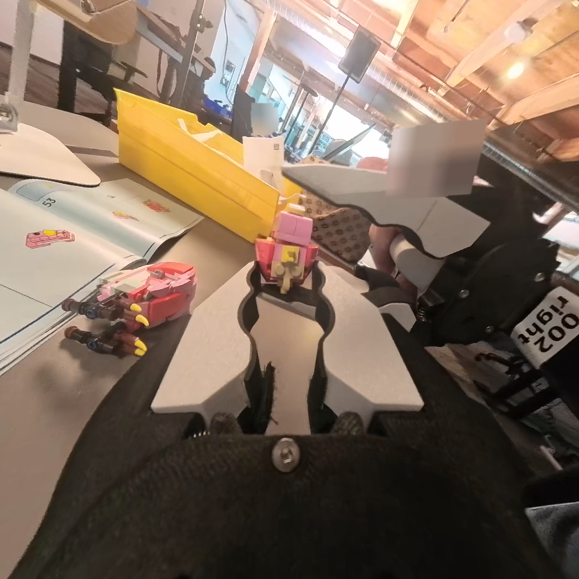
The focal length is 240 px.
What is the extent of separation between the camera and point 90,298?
174mm

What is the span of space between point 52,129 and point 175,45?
226.4 centimetres

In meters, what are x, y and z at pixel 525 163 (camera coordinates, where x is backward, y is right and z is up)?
(-4.608, 4.477, 2.388)

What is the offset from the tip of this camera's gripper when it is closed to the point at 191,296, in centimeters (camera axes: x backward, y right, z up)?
(-5.9, -8.5, -2.1)

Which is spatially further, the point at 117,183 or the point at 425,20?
the point at 425,20

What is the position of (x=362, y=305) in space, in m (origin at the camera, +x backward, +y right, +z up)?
(-0.098, 0.030, -0.007)

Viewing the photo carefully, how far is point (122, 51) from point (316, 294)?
368.7cm

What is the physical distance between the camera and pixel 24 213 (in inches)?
7.44

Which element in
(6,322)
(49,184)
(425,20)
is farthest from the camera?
(425,20)

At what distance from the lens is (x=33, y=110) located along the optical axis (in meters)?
0.404

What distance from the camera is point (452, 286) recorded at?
0.140m

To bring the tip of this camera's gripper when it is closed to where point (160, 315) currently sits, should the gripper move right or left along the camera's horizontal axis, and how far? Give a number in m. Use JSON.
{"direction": "left", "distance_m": 0.096}

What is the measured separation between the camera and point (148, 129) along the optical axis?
365mm

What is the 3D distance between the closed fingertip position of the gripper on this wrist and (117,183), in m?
0.341

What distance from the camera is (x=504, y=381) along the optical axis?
260.4 centimetres

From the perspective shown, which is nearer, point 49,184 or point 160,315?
point 160,315

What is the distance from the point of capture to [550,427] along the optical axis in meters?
2.161

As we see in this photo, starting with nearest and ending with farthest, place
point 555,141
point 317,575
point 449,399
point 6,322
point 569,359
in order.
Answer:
point 317,575 < point 449,399 < point 569,359 < point 6,322 < point 555,141

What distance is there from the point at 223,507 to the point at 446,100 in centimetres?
687.9

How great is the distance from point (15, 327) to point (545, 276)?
300mm

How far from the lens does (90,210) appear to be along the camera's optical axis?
0.796ft

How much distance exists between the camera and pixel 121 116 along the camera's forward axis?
0.366m

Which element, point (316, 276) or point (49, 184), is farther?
point (49, 184)

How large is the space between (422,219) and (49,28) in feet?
17.711

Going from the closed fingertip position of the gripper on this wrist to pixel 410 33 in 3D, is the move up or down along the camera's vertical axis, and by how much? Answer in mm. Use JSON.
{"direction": "up", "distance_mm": 4585}

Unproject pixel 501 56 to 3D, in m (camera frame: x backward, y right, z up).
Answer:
(-3.632, 3.172, 3.488)

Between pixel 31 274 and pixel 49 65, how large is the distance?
17.966 ft
